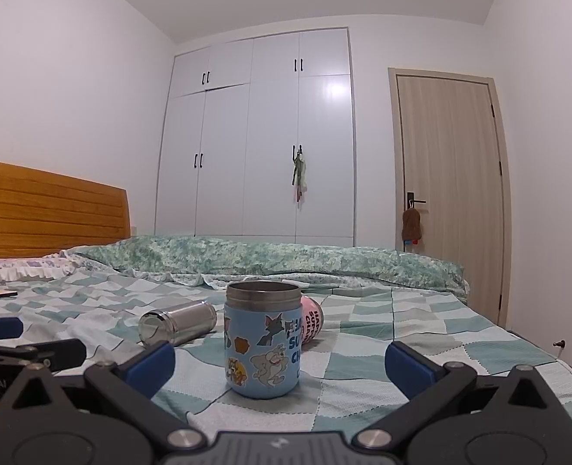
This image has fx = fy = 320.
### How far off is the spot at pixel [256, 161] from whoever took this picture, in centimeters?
Approximately 260.2 centimeters.

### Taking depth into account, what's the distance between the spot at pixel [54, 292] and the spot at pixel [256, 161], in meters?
My estimate is 1.987 meters.

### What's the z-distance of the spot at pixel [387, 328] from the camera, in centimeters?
Somewhere near 55.4 centimeters.

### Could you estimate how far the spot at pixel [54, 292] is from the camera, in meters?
About 0.836 meters.

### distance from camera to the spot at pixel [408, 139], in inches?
Maybe 90.7 inches.

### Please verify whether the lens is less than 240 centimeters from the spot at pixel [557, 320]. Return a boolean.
true

